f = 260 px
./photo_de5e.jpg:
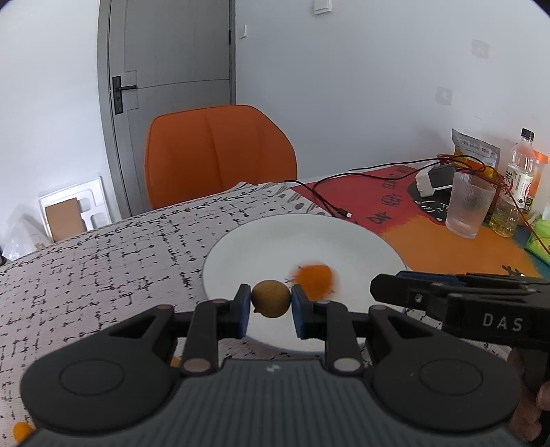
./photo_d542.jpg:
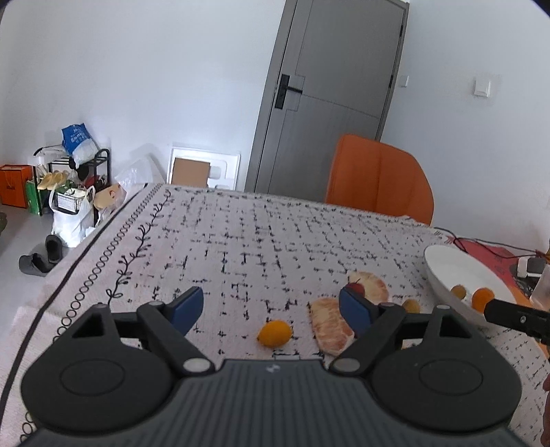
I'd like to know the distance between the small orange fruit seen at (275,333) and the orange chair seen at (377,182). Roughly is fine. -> 78 centimeters or so.
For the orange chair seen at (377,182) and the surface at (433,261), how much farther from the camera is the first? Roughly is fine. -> 48 centimeters, approximately.
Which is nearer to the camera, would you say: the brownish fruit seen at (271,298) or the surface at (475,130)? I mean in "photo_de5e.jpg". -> Should be the brownish fruit seen at (271,298).
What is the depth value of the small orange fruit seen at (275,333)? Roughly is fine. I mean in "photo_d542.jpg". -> I'd estimate 20 centimeters.
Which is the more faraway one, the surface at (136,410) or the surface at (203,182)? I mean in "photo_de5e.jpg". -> I'd go with the surface at (203,182).
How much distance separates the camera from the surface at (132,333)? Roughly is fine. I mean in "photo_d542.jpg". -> About 9 centimeters from the camera.
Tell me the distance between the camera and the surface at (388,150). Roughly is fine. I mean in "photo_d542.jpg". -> The depth is 85 centimeters.
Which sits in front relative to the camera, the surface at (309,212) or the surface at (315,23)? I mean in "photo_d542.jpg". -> The surface at (309,212) is the nearer one.
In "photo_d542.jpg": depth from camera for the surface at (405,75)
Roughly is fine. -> 136 centimeters, roughly.
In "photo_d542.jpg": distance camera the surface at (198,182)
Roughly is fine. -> 164 centimeters or so.
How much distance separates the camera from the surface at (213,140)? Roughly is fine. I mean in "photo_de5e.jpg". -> Close to 73 centimeters.
